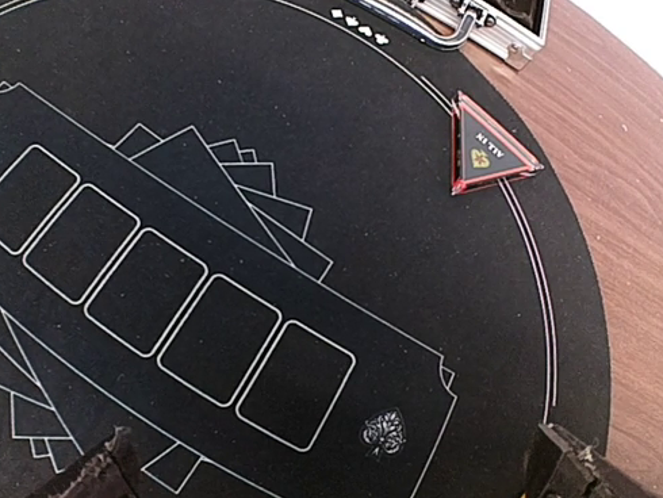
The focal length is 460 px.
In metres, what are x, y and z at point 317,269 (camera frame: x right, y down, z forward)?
(-0.006, 0.009, 0.198)

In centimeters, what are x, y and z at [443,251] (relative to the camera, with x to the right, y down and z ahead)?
(5.4, 0.1, 22.0)

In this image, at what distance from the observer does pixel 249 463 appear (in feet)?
0.527

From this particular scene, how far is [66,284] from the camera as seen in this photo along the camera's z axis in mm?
163

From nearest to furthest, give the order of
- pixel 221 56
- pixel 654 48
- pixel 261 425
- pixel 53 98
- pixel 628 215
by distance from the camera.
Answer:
pixel 261 425, pixel 53 98, pixel 221 56, pixel 628 215, pixel 654 48

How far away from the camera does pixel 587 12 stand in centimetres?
40.7

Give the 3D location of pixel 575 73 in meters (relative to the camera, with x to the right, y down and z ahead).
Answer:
(0.208, -0.145, 0.331)

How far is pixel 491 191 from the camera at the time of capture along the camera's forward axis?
0.801 ft

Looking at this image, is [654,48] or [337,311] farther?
[654,48]

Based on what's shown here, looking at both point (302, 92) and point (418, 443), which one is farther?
point (302, 92)

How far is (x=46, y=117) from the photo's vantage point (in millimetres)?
183

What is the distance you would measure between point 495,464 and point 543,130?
21.6 cm

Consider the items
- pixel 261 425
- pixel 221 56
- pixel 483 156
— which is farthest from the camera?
pixel 483 156

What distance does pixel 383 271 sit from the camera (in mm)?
207

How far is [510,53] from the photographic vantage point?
0.953ft

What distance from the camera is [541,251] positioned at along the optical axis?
240mm

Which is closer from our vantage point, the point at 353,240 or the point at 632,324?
the point at 353,240

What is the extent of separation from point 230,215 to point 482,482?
164mm

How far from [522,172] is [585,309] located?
0.088 m

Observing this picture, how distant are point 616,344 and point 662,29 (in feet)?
1.270

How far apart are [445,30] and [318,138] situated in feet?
0.491

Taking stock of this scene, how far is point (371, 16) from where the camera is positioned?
0.889 ft

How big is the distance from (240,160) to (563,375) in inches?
7.75
